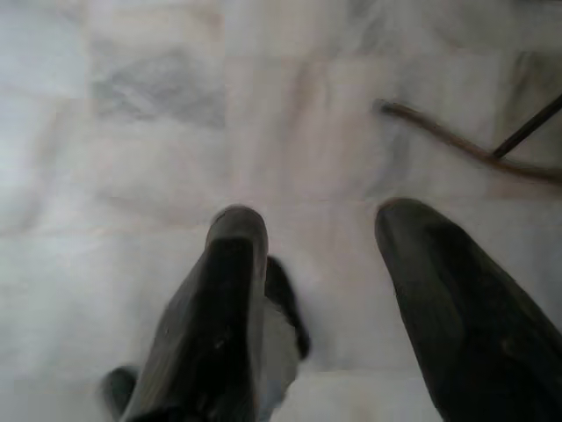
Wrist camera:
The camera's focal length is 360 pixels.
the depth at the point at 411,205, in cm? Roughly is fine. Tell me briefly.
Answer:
The z-distance from the camera to the point at 411,205 is 10cm.
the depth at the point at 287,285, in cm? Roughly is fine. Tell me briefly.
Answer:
The z-distance from the camera to the point at 287,285 is 64cm.
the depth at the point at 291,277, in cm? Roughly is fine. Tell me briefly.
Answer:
The z-distance from the camera to the point at 291,277 is 65cm.
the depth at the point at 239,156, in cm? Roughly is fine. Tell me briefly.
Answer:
The z-distance from the camera to the point at 239,156 is 66cm.
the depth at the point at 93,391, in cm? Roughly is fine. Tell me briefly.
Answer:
The z-distance from the camera to the point at 93,391 is 62cm.
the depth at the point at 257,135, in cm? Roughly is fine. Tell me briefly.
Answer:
The z-distance from the camera to the point at 257,135 is 66cm.
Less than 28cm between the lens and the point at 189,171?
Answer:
no
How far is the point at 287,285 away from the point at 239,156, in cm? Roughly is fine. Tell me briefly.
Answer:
distance from the point at 287,285 to the point at 239,156 is roughly 25cm
